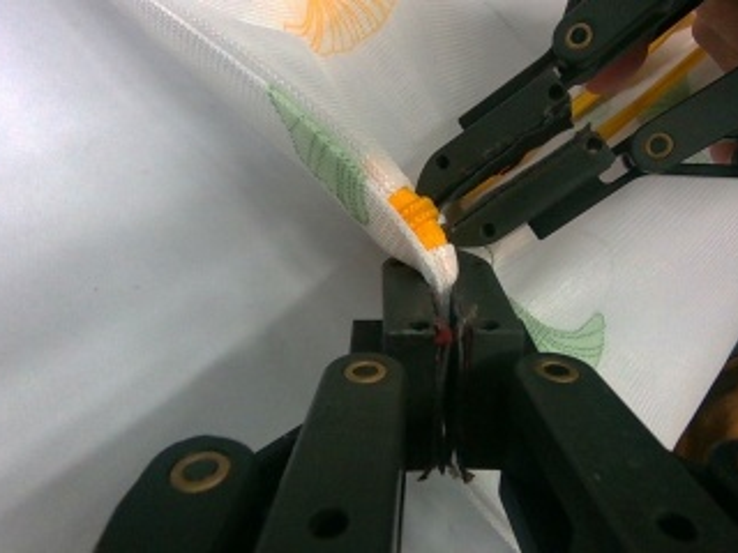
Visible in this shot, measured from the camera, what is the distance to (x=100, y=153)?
0.394ft

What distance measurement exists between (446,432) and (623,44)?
108 millimetres

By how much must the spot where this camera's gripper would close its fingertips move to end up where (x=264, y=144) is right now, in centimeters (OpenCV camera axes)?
(-4.0, -4.1, 1.3)

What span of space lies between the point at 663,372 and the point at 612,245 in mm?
42

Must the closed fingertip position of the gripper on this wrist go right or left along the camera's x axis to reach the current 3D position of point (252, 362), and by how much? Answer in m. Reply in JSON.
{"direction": "left", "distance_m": 0.040}

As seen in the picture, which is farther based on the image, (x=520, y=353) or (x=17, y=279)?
(x=17, y=279)

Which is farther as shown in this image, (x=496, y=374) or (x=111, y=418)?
(x=111, y=418)

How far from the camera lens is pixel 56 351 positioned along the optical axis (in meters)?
0.103

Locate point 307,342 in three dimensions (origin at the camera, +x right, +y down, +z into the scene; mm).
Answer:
(-15, 16, 121)

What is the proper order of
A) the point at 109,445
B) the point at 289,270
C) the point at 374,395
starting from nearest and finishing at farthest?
the point at 374,395 < the point at 109,445 < the point at 289,270

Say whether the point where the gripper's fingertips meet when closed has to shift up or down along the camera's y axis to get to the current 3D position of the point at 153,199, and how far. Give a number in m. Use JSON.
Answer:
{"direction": "up", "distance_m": 0.026}

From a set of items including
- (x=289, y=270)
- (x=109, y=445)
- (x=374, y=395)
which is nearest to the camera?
(x=374, y=395)

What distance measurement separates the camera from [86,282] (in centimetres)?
10.9

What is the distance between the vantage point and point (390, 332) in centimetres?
7.9

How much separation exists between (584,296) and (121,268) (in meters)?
0.124

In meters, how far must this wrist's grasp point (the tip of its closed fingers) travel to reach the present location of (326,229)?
0.031

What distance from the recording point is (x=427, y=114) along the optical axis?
166mm

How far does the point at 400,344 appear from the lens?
3.10 inches

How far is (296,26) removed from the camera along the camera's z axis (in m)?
0.153

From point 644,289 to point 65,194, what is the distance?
16.4 centimetres

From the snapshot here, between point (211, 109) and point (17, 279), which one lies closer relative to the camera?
point (17, 279)

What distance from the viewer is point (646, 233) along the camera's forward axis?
162mm

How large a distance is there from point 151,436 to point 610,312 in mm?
128

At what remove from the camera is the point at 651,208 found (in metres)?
0.165

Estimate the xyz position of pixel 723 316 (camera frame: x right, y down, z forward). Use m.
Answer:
(0.120, 0.014, 0.165)

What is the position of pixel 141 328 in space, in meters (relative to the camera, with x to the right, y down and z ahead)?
(-0.049, 0.011, 0.109)

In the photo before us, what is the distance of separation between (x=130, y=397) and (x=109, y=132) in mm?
64
